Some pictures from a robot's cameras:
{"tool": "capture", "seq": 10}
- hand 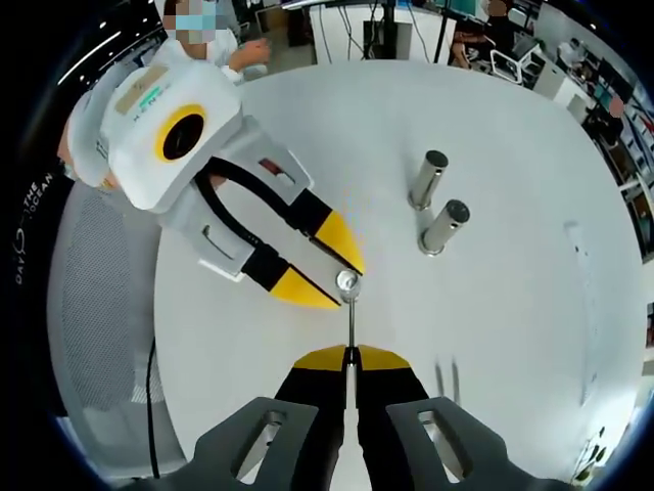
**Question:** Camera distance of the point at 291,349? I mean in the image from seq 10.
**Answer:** 169 mm

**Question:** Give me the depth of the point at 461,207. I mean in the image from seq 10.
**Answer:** 132 mm

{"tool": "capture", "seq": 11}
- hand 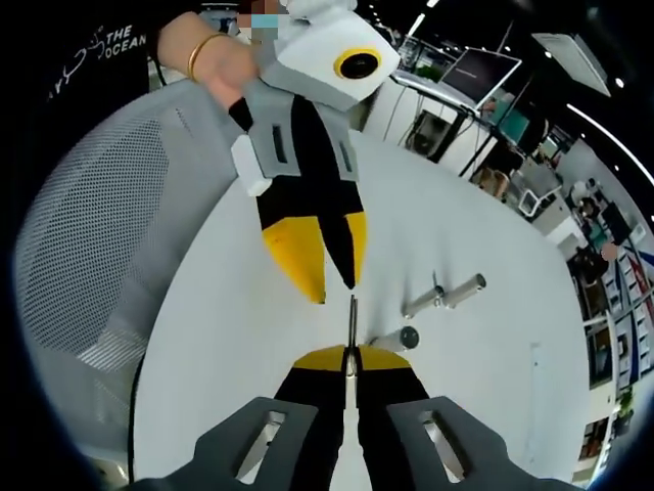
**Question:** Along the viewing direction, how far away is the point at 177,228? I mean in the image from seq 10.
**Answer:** 100 mm

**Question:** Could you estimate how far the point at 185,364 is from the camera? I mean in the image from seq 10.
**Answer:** 165 mm

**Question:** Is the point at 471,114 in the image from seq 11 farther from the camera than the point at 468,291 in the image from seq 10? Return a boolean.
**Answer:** true

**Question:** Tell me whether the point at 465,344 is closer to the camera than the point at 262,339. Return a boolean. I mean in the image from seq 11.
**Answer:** false

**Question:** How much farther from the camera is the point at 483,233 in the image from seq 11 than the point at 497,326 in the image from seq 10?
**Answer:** 228 mm

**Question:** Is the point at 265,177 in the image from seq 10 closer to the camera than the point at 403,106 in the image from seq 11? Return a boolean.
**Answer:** true

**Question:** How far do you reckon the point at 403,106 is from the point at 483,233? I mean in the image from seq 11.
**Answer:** 1673 mm

